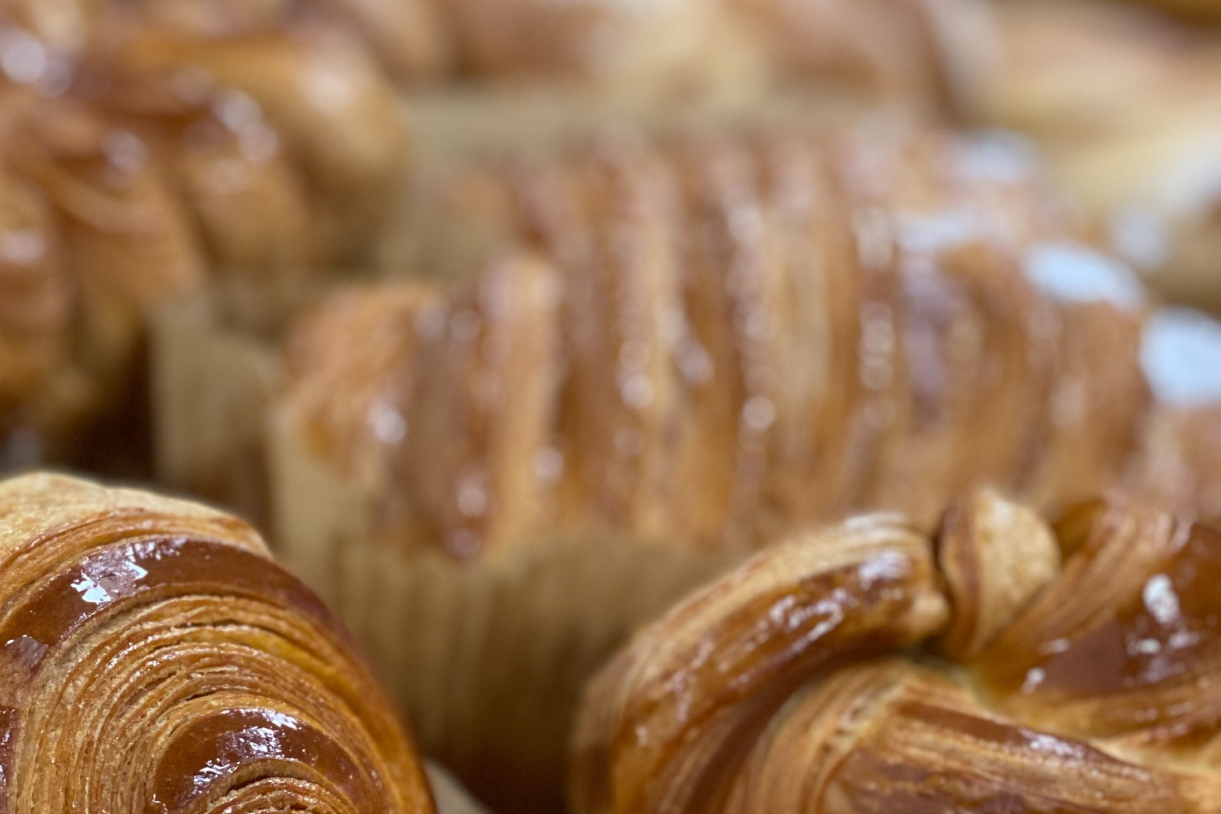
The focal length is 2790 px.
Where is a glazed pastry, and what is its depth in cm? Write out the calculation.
Pixel: (679, 399)
Endpoints: (289, 554), (1097, 251)
Span in the image = sqrt((1097 - 289)**2 + (554 - 251)**2) = 863 px
Actual span ~ 12.6 cm
Depth = focal length * actual span / span in the image = 2790 * 12.6 / 863 = 40.7 cm
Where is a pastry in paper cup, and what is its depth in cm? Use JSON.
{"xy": [187, 786], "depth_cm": 26.5}
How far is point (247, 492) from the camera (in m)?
0.45
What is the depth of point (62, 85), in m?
0.45
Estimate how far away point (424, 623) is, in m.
0.40
